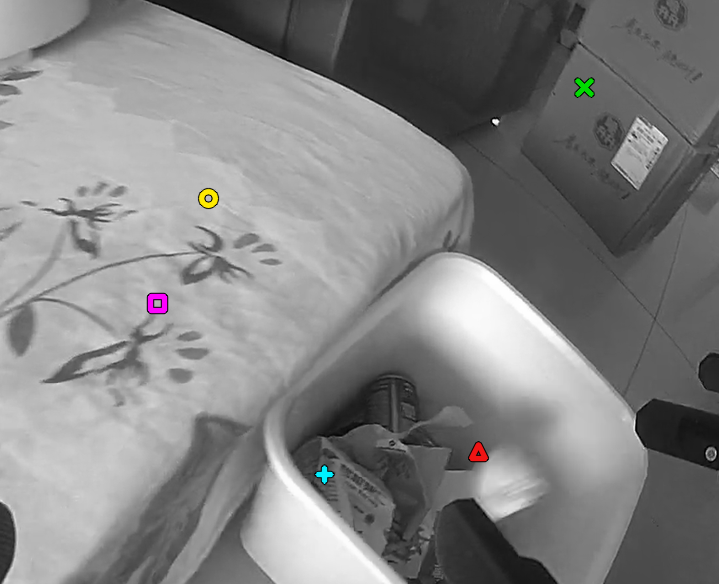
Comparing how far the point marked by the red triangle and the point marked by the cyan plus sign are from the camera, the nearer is the point marked by the cyan plus sign.
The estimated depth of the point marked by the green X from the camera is 92.8 cm.
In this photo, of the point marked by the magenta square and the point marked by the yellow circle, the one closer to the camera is the point marked by the magenta square.
